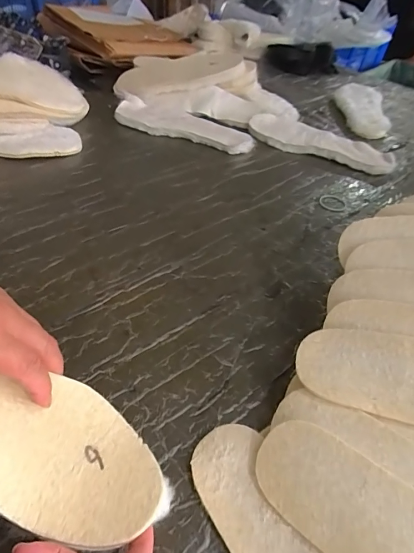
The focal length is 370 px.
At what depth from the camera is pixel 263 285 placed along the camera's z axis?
453 millimetres

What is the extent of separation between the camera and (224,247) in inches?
19.67

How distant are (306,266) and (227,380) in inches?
8.00

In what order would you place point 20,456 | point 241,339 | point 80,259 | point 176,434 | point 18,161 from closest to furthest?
point 20,456 < point 176,434 < point 241,339 < point 80,259 < point 18,161

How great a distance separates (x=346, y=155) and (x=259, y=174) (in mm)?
177

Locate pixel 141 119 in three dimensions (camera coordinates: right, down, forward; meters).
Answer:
(-0.127, -0.306, 0.715)

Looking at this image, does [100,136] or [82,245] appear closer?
[82,245]

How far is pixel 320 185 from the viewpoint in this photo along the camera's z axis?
2.081ft

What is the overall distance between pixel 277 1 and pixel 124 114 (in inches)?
34.55

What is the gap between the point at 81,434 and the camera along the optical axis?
0.286 m

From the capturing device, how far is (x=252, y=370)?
0.368 m

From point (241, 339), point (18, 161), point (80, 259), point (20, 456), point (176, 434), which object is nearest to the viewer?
point (20, 456)

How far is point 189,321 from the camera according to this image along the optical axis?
40.4cm

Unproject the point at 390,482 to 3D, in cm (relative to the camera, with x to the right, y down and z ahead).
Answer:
(12.2, 13.6, 25.8)

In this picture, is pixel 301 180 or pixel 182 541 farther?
pixel 301 180

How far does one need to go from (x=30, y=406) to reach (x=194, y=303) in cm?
19.5

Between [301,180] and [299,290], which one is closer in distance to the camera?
[299,290]

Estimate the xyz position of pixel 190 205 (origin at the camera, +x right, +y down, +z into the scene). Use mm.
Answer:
(-26, -108, 560)

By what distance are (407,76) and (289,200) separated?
47.63 inches

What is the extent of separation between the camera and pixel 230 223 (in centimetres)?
53.8

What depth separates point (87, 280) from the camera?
0.431 metres

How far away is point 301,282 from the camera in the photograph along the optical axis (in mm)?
466

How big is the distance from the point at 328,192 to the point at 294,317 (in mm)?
289
